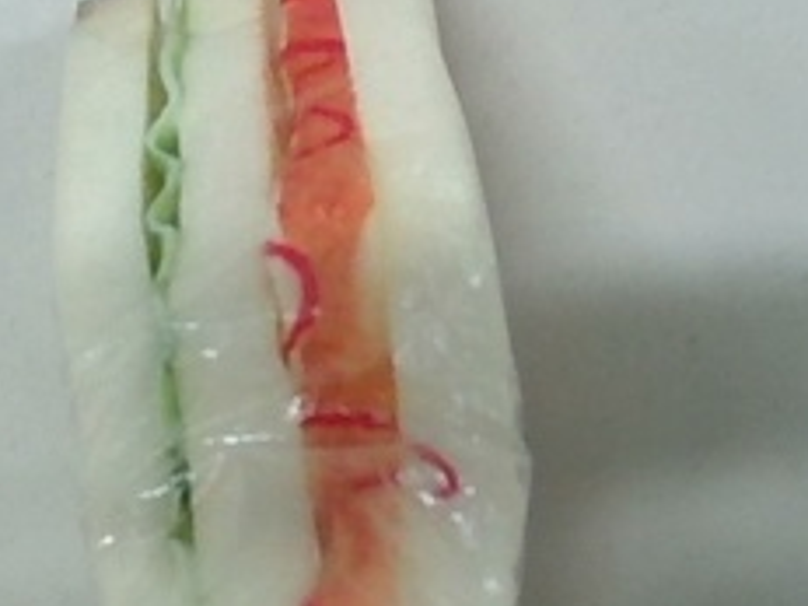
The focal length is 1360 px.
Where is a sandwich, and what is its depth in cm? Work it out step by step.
Pixel: (285, 436)
Edges: (92, 544), (527, 472)
Size in the image = sqrt((527 - 92)**2 + (544 - 472)**2) = 441 px
Actual size ~ 4.4 cm
Depth = focal length * actual size / size in the image = 1360 * 4.4 / 441 = 13.6 cm
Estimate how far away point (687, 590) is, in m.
0.227
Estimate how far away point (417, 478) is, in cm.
13.2
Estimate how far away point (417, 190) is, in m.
0.145
